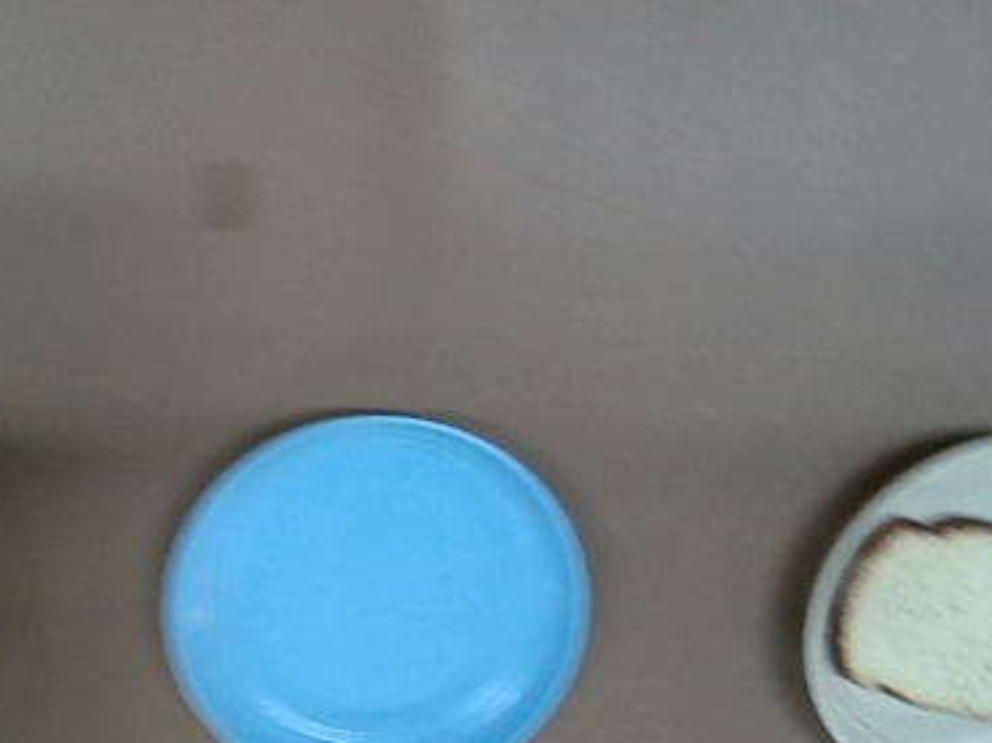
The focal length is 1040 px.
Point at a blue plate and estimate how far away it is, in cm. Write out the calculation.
Position in the image: (379, 594)
Edges: (164, 606), (588, 606)
Apparent size = 588 - 164 = 424 px
Physical size ≈ 20.3 cm
Depth = focal length · physical size / apparent size = 1040 · 20.3 / 424 = 49.8 cm
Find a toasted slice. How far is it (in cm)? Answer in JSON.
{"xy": [963, 615], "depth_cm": 51.3}
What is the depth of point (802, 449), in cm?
50.7
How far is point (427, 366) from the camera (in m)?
0.49
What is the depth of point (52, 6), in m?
0.44
